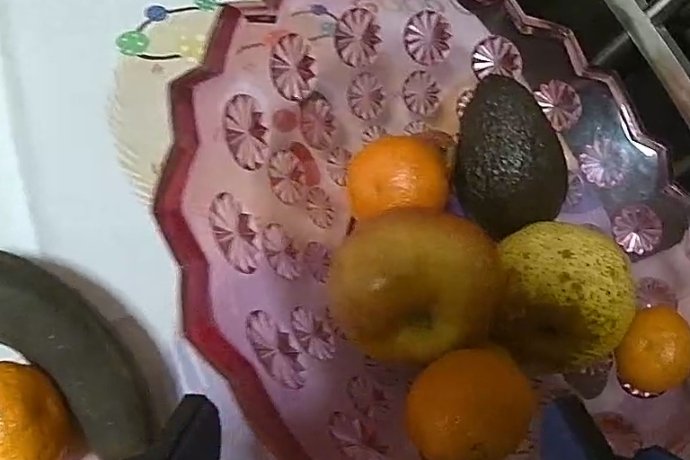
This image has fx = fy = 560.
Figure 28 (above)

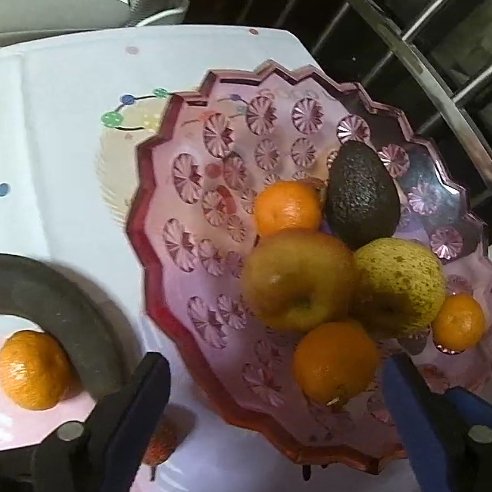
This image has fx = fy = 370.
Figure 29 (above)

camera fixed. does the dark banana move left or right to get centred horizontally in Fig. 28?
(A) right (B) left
(A) right
